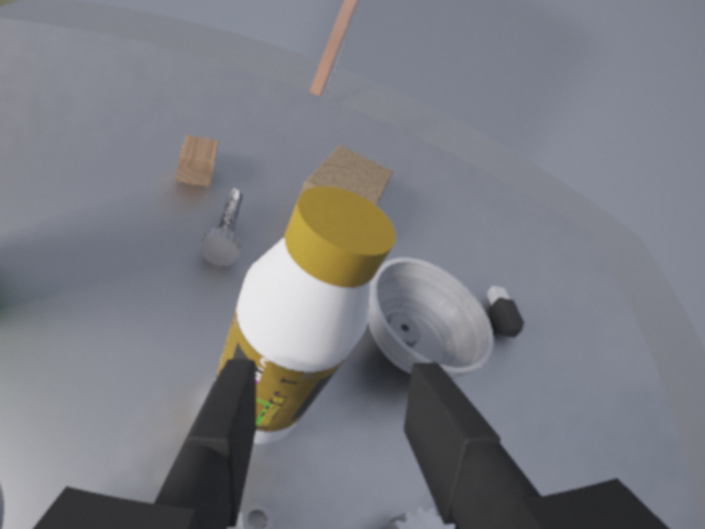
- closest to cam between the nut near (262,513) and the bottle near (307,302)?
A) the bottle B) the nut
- A
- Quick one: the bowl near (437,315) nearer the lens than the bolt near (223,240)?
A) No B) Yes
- A
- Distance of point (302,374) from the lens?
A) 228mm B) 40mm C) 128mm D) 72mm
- C
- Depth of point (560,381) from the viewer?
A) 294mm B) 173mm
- A
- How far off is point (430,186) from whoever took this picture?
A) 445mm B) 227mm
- A
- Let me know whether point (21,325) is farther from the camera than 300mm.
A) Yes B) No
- B
